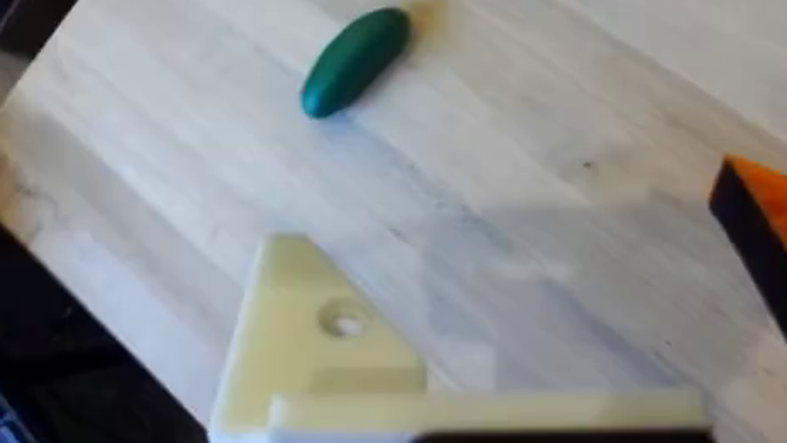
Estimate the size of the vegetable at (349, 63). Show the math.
True size ≈ 9.3 cm
Opposite edges: (303, 112), (401, 10)
Apparent size = √((401 - 303)² + (112 - 10)²) = 141 px
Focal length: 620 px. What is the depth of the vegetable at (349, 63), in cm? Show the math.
Distance from the camera = focal length · true size / apparent size = 620 · 9.3 / 141 = 40.9 cm
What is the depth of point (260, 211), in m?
0.421
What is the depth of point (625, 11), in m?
0.396
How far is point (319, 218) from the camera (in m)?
0.411
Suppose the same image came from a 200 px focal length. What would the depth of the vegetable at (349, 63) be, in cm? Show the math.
Distance from the camera = focal length · true size / apparent size = 200 · 9.3 / 141 = 13.2 cm
